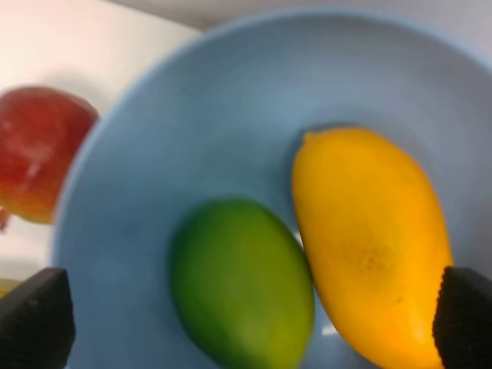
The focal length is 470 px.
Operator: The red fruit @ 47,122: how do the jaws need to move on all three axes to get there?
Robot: The red fruit @ 47,122 is 3.8 inches to the left, 0.5 inches up and 5.2 inches forward.
